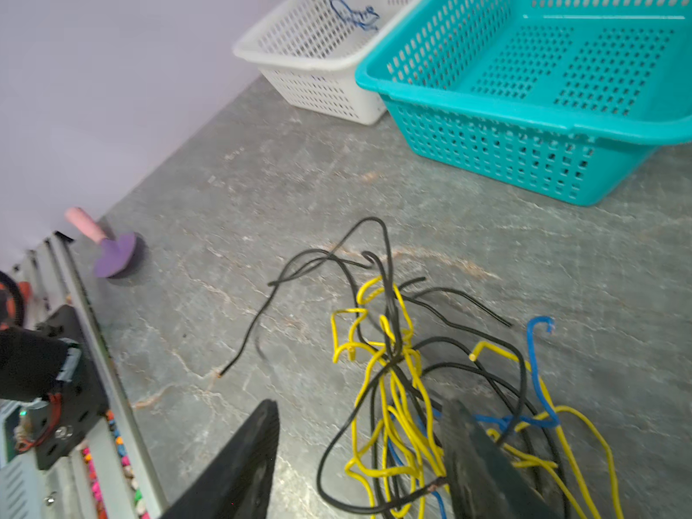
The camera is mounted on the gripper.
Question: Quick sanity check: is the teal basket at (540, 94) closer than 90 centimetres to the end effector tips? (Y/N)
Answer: Y

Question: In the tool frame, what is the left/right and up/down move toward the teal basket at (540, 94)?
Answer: right: 21.3 centimetres and up: 8.6 centimetres

